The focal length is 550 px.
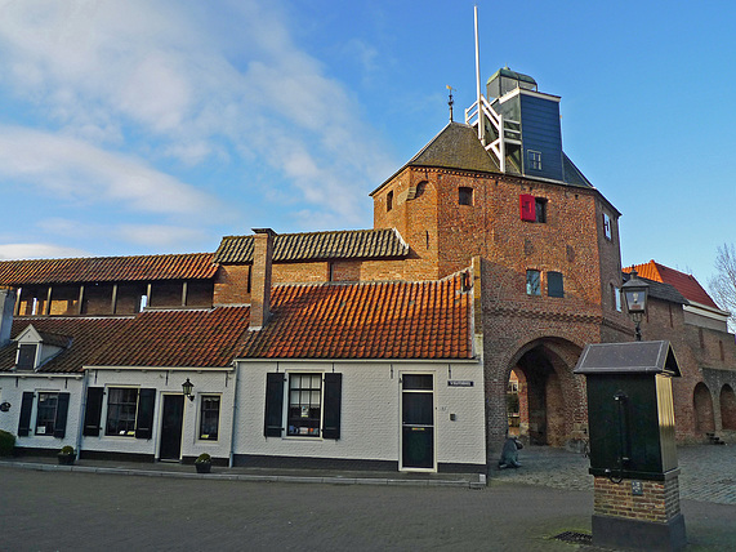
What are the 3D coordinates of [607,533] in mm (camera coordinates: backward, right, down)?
(-8229, 3554, 3814)

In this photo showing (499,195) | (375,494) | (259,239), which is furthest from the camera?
(499,195)

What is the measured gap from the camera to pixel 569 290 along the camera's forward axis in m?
23.1

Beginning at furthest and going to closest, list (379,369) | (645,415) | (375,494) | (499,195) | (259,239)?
(499,195), (259,239), (379,369), (375,494), (645,415)

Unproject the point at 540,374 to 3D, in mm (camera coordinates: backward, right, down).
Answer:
(-25552, 7967, 4550)

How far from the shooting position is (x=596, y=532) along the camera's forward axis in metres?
8.34

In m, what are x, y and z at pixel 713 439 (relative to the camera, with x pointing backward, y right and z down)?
(-31.27, 19.40, 9.16)

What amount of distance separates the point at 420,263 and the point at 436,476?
9334 millimetres

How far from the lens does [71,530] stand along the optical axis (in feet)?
28.8

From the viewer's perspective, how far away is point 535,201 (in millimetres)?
23929

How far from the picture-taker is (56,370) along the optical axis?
18951mm

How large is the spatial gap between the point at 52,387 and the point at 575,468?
1772 centimetres

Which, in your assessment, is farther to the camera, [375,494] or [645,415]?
[375,494]

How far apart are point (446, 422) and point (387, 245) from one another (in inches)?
352

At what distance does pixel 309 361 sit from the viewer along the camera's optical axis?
1699cm

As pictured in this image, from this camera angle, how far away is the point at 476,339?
16278 mm

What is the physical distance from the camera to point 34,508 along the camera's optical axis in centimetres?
1040

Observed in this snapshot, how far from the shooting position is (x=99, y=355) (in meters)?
19.1

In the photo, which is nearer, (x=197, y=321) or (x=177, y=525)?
(x=177, y=525)

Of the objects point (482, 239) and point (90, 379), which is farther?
point (482, 239)

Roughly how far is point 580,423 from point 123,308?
813 inches

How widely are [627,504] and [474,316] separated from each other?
8875 millimetres

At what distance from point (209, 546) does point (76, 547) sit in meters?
1.89
